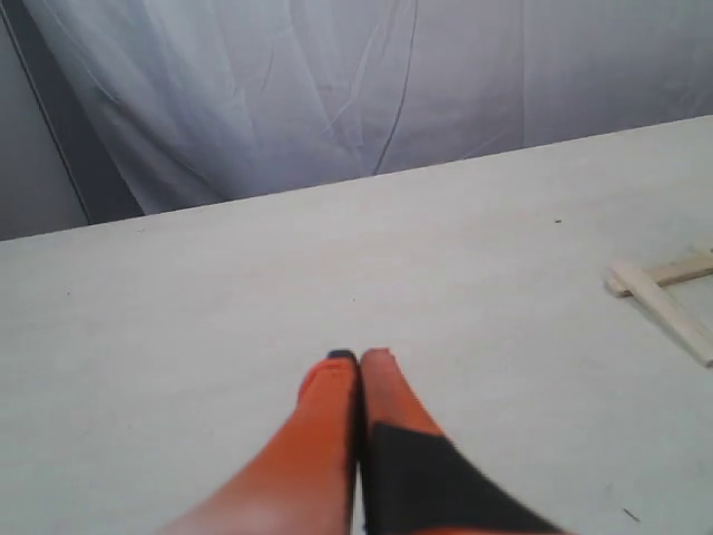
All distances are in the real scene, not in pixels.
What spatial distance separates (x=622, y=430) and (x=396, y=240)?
0.908ft

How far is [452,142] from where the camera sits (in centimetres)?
82.7

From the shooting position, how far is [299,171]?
830 mm

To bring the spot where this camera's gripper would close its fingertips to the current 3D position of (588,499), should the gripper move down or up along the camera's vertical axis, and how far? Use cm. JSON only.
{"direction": "down", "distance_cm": 10.3}

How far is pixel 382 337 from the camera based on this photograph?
423 millimetres

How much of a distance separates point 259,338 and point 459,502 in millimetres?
388

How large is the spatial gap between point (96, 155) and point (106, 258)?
329 mm

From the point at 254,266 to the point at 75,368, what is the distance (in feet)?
0.573

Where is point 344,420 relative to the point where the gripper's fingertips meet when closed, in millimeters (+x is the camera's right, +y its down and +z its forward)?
(-3, -4, -33)

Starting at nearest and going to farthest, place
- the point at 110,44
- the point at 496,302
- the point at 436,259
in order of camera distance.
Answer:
the point at 496,302 → the point at 436,259 → the point at 110,44

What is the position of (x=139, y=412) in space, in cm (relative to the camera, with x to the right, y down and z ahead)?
(-15.0, 11.9, 38.6)

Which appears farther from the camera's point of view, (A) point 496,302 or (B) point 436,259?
(B) point 436,259

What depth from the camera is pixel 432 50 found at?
2.475 feet

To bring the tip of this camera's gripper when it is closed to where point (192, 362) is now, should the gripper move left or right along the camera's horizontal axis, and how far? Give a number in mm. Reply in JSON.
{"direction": "left", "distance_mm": 127}

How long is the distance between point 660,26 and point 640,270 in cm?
49.1

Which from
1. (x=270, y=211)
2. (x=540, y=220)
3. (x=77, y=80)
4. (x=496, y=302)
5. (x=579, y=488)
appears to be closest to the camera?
(x=579, y=488)

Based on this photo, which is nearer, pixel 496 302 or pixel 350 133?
pixel 496 302

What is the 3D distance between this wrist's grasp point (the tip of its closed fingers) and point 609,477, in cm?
24.6

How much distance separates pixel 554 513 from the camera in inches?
11.30

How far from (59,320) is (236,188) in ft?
1.269

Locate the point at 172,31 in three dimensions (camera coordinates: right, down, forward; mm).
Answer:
(-237, -273, 717)

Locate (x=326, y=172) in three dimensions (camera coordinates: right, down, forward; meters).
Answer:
(-0.042, -0.108, 0.834)

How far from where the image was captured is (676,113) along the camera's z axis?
0.839m

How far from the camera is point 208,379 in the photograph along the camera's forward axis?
406mm

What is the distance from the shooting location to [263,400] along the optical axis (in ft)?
1.248

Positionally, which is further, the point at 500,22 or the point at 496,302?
the point at 500,22

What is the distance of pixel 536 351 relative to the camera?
1.276 feet
